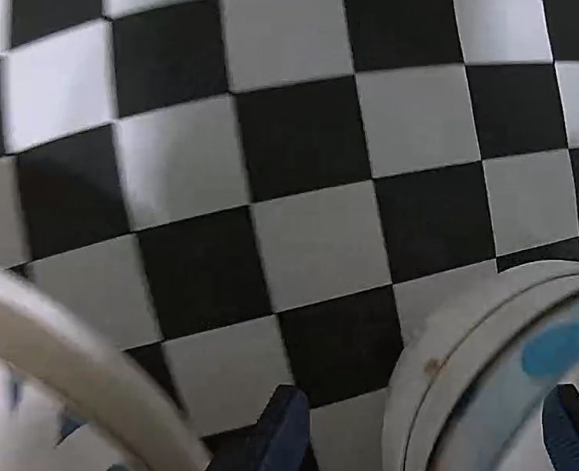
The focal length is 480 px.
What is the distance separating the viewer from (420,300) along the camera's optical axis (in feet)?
0.55

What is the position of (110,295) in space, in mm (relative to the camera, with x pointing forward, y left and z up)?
(157, 63, -19)

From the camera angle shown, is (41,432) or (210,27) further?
(210,27)

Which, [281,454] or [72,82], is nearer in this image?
[281,454]

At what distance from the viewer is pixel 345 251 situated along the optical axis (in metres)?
0.16

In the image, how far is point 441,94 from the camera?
163mm

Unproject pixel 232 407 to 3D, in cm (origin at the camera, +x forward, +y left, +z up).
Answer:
(16.4, 2.3, -6.0)

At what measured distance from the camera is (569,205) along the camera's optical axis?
0.17 meters

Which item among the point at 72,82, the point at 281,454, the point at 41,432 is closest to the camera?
the point at 281,454

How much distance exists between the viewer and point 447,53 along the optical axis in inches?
6.39

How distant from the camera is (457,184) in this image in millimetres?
166

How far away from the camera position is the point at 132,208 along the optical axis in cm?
15.6

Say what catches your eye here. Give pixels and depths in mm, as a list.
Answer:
- checkered tablecloth (341, 49): 159 mm

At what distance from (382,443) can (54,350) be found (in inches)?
4.76

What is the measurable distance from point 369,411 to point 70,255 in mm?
121

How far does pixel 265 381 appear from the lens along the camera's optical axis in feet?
0.54

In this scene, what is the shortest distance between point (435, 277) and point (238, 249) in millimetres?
71

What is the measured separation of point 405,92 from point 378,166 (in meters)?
0.03
